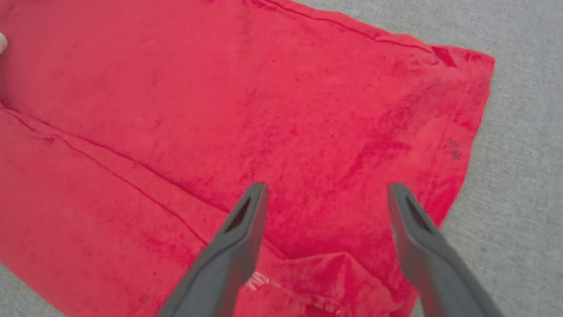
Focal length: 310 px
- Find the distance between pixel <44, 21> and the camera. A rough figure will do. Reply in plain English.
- Roughly 0.27 m from the viewpoint.
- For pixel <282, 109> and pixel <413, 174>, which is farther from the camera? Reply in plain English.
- That would be pixel <282, 109>.
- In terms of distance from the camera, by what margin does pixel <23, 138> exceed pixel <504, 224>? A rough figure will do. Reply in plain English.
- Pixel <23, 138> is 0.06 m farther back.
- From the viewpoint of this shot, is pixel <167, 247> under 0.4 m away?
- yep
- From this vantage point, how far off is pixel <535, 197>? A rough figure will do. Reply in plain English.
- Close to 0.15 m.
